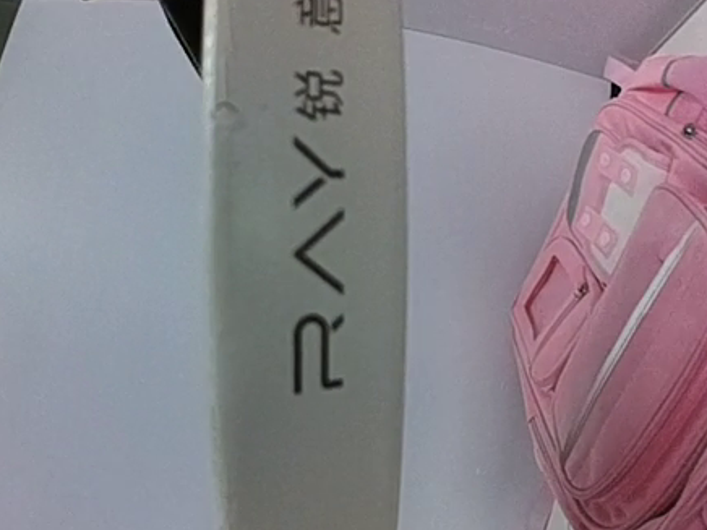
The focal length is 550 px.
Of the two, the spot at (633, 386) and the spot at (485, 349), which one is farther back?
The spot at (485, 349).
what is distance of the student bag seen at (689, 373) to the camera
27.4cm.
Quick one: depth of the spot at (474, 114)?
68.3cm.
